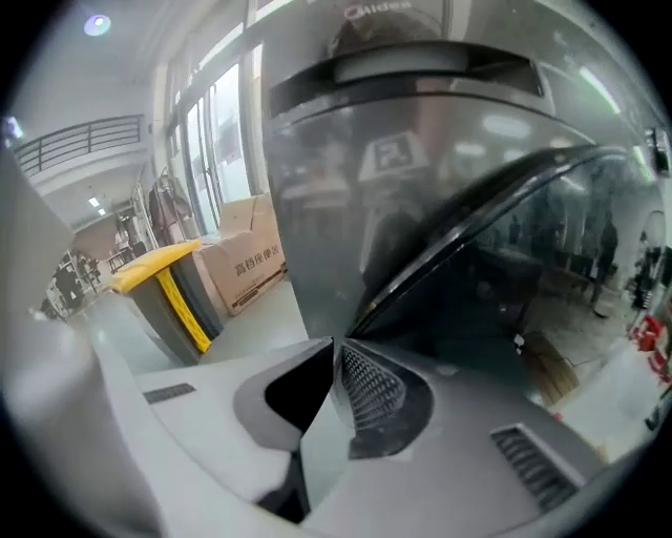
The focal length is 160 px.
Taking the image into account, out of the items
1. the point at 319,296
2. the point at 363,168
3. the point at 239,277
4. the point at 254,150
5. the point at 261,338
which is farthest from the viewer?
the point at 254,150

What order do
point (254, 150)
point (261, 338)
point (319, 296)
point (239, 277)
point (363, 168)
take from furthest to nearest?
point (254, 150), point (239, 277), point (261, 338), point (319, 296), point (363, 168)

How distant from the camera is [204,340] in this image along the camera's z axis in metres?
0.671

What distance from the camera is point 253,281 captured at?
1070mm

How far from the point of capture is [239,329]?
837mm

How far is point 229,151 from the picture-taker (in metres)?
1.415

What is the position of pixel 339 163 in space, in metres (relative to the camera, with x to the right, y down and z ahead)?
(0.000, -0.075, 0.108)

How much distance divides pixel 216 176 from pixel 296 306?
2083mm

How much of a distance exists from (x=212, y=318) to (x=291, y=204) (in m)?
0.995

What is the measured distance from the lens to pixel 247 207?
1.024 metres

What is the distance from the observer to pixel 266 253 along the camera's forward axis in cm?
114.7

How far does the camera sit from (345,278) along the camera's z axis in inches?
5.47

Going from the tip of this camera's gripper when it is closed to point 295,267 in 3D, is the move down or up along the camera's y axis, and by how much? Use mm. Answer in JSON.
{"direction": "up", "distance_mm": 49}

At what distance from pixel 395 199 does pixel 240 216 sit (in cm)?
125.5

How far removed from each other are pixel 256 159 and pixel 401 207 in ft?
5.993

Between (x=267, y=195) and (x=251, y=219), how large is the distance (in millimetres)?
222

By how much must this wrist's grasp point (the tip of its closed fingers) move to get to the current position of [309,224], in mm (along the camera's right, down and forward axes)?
(-19, -87, 27)

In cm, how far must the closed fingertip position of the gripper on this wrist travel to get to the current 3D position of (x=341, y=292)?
4.9

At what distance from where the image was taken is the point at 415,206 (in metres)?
0.102

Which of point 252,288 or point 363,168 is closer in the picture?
point 363,168

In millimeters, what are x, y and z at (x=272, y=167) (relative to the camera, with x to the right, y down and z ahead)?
(-60, -85, 123)

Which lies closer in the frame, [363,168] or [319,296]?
[363,168]

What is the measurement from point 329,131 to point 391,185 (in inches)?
2.22

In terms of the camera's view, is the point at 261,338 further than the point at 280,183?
Yes

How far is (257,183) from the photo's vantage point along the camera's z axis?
1457 millimetres

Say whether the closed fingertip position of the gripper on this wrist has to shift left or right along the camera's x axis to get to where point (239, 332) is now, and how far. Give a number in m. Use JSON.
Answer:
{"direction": "left", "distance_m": 0.590}

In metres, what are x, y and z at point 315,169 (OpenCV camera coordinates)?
(-0.018, -0.069, 0.107)
